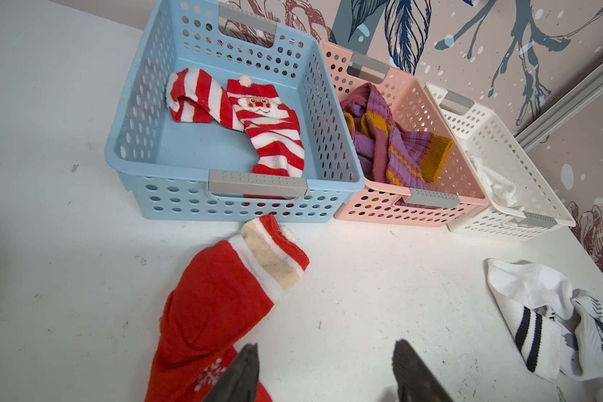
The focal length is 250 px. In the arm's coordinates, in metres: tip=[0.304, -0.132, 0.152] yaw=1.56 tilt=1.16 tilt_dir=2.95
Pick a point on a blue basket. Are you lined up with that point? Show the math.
Blue basket: at (163, 155)
Where the gripper would land if lowered vertically: (257, 385)
Offset right in the image: about -0.136 m
Offset up in the image: about 0.197 m
Image right, in the arm's axes = (cos(yaw), sin(yaw)) = (cos(1.56), sin(1.56)) = (0.011, 1.000)
Image up, in the arm's axes = (-sin(yaw), cos(yaw)) = (-1.000, 0.011)
Move = offset right * image right + offset up * image up = -0.136 * (0.011, 1.000) + 0.197 * (-1.000, 0.011) = (-0.198, -0.134) m
Goal = tip + move = (0.304, -0.132) + (-0.198, -0.134) = (0.106, -0.266) m
Distance to move = sqrt((-0.198)^2 + (-0.134)^2) = 0.239 m
Lined up (within 0.02 m)? 0.239 >= 0.02, so no
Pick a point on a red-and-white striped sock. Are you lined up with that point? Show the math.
Red-and-white striped sock: at (198, 100)
Where the gripper would land if lowered vertically: (257, 385)
Offset right in the image: about -0.120 m
Offset up in the image: about 0.261 m
Image right, in the arm's axes = (cos(yaw), sin(yaw)) = (cos(1.56), sin(1.56)) = (0.011, 1.000)
Image up, in the arm's axes = (-sin(yaw), cos(yaw)) = (-1.000, 0.011)
Move = offset right * image right + offset up * image up = -0.120 * (0.011, 1.000) + 0.261 * (-1.000, 0.011) = (-0.262, -0.117) m
Goal = tip + move = (0.304, -0.132) + (-0.262, -0.117) = (0.042, -0.249) m
Distance to move = sqrt((-0.262)^2 + (-0.117)^2) = 0.287 m
Lined up (within 0.02 m)? 0.287 >= 0.02, so no
